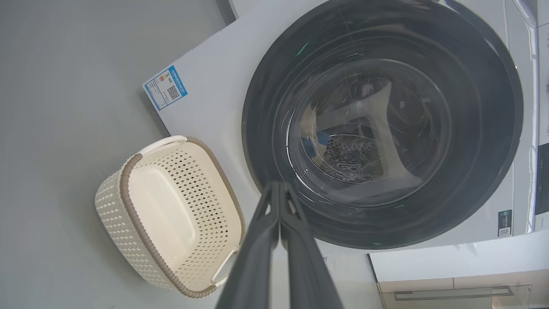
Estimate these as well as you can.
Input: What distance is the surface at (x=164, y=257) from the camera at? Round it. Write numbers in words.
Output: Sixteen inches.
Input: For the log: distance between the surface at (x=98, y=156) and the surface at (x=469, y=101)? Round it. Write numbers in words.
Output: Twenty-three inches.
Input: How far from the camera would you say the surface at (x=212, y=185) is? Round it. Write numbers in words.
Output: Eighteen inches.
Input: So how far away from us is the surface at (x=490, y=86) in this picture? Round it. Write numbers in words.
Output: Ten inches.
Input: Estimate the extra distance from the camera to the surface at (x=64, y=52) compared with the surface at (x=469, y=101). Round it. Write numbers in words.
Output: Two inches.
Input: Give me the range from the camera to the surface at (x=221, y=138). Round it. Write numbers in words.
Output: Seventeen inches.
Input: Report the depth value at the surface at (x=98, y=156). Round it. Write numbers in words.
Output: Fourteen inches.
